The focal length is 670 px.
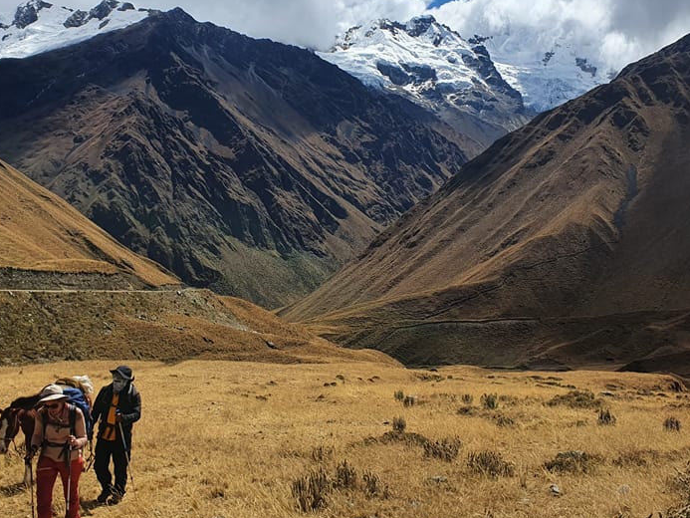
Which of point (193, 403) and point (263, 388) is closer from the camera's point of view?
point (193, 403)

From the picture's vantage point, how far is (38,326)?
4852 centimetres

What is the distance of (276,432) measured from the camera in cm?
1843

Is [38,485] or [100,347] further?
[100,347]

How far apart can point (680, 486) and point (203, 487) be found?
8267 mm

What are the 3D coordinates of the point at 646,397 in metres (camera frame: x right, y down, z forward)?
(13.27, 6.13, 30.41)

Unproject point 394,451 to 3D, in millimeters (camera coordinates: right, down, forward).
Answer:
(1097, 4324, 15183)

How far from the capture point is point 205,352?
56.1 meters

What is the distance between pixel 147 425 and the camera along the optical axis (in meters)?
19.1

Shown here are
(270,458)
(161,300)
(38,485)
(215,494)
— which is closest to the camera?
(38,485)

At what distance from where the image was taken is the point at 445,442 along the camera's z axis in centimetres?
1526

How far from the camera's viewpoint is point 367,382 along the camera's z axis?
38350 millimetres

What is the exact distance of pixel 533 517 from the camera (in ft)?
32.9

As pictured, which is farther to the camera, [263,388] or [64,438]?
[263,388]

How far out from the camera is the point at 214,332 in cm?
6210

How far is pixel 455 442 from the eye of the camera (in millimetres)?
15386

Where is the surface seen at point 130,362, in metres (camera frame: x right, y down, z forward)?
(-15.72, 7.56, 48.34)

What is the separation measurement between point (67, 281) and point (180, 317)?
1084cm

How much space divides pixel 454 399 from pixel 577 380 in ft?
76.7

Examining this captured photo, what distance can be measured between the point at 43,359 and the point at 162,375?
1280 centimetres

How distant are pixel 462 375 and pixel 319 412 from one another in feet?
100

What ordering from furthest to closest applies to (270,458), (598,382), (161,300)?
(161,300) > (598,382) > (270,458)

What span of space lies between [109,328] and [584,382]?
1420 inches
